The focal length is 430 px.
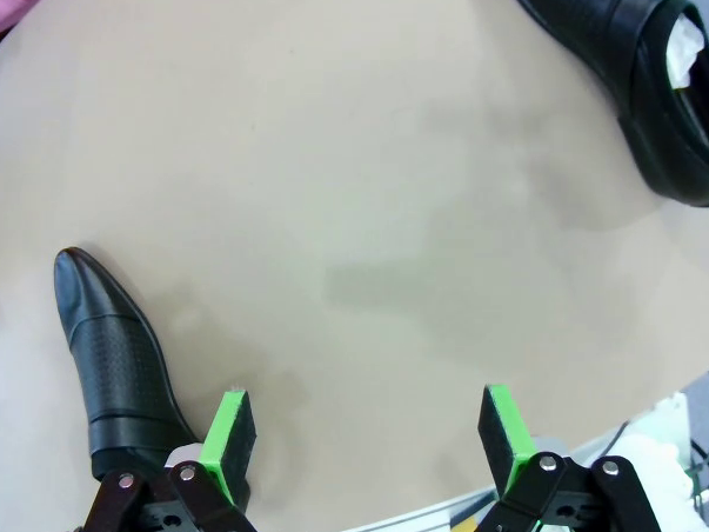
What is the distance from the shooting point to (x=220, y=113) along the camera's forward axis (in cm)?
28.7

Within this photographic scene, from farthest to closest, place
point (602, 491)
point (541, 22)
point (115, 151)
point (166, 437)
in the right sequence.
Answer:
point (115, 151), point (166, 437), point (541, 22), point (602, 491)

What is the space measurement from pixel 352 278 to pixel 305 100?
12.8 centimetres

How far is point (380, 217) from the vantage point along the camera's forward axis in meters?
0.289

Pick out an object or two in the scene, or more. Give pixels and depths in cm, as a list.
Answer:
- paper-stuffed shoe (643, 78): 18.8 cm

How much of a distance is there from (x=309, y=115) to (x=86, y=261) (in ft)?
0.690

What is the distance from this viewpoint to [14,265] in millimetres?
332

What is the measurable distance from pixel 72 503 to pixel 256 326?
0.374m

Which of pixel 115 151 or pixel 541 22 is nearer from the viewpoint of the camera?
pixel 541 22

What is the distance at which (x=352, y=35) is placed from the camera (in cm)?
26.8

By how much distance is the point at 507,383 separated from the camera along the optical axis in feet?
0.987

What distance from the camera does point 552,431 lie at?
0.305 meters

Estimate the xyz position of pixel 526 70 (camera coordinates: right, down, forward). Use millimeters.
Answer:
(118, -137, 260)

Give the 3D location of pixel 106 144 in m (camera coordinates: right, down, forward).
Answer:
(-0.203, -0.100, 0.300)

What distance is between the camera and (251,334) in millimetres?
315

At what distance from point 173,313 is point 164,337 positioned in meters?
0.024

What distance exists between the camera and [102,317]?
0.285 m
